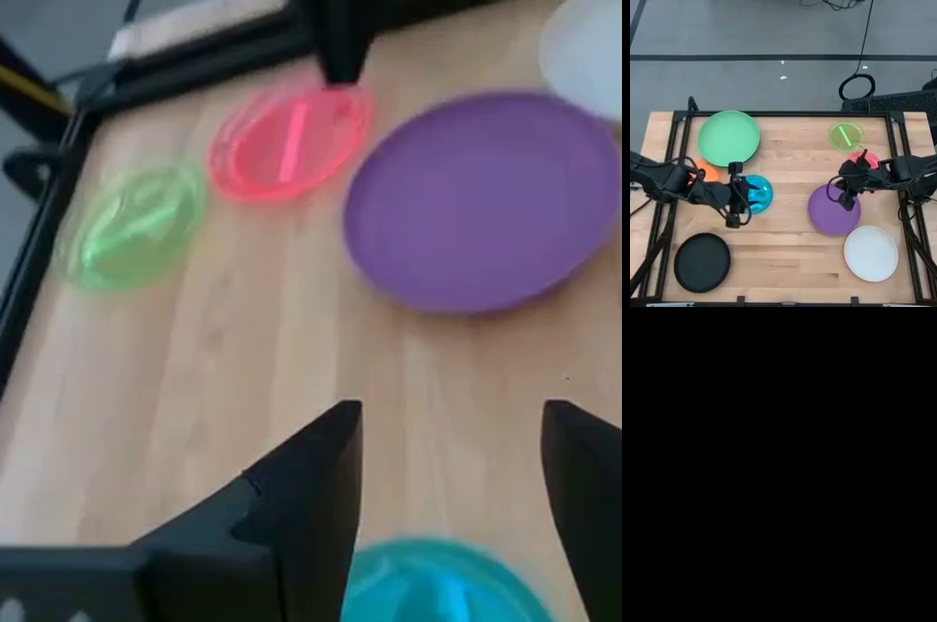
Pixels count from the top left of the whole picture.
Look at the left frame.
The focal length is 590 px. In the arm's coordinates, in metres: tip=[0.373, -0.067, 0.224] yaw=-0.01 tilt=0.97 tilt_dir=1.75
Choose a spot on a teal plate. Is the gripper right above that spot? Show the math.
Teal plate: at (440, 597)
Where the gripper would land: (544, 620)
Error right in the image ≈ -0.053 m
Error up in the image ≈ 0.014 m
Image right, in the arm's axes = (cos(yaw), sin(yaw)) = (cos(-0.01), sin(-0.01)) = (1.000, -0.010)
Image up, in the arm's axes = (-sin(yaw), cos(yaw)) = (0.010, 1.000)
Move = error right × image right + error up × image up = -0.053 × (1.000, -0.010) + 0.014 × (0.010, 1.000) = (-0.053, 0.015) m
Goal = tip + move = (0.373, -0.067) + (-0.053, 0.015) = (0.320, -0.052) m
Distance to move = √((-0.053)² + 0.015²) = 0.055 m
Lined up (within 0.02 m)? 0.055 ≥ 0.02, so no
